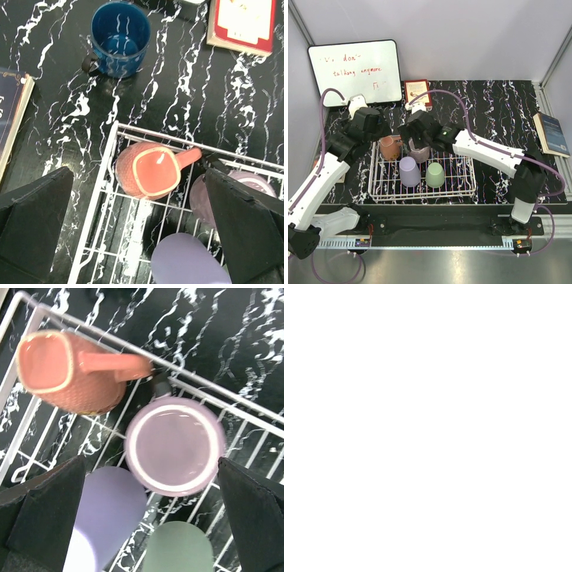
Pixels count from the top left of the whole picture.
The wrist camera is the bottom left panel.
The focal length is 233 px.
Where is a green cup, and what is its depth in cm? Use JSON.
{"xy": [179, 548], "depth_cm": 22.3}
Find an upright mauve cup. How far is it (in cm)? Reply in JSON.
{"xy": [175, 446], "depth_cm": 18.9}
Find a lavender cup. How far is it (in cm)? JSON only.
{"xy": [112, 507], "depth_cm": 21.9}
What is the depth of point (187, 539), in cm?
23.9
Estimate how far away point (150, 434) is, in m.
0.191
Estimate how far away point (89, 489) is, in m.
0.231
